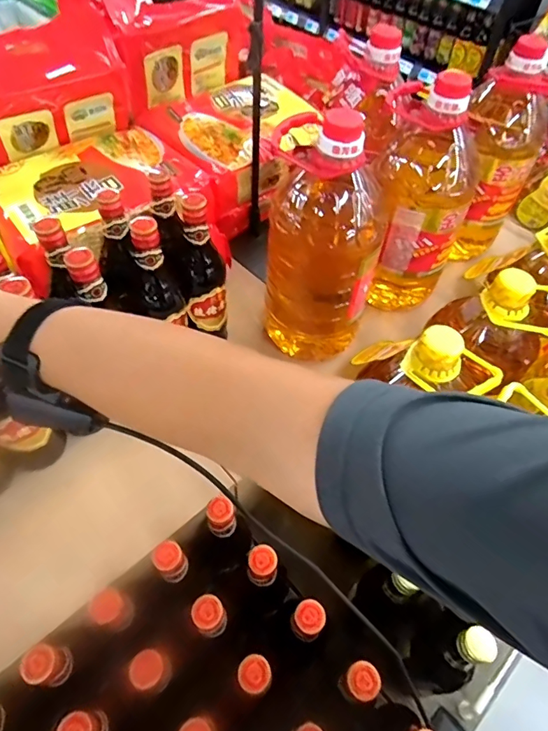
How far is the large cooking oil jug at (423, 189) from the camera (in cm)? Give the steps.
Opposite edges: (437, 76), (423, 301)
Physical span ~ 33.2 cm
Span in pixels = sqrt((437 - 423)**2 + (301 - 76)**2) = 225 px
Focal length ~ 460 px
Distance = focal length * physical span / span in pixels = 460 * 33.2 / 225 = 67.9 cm
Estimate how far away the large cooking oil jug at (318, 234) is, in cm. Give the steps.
Opposite edges: (332, 107), (323, 360)
Physical span ~ 33.2 cm
Span in pixels = sqrt((332 - 323)**2 + (360 - 107)**2) = 253 px
Distance = focal length * physical span / span in pixels = 460 * 33.2 / 253 = 60.4 cm
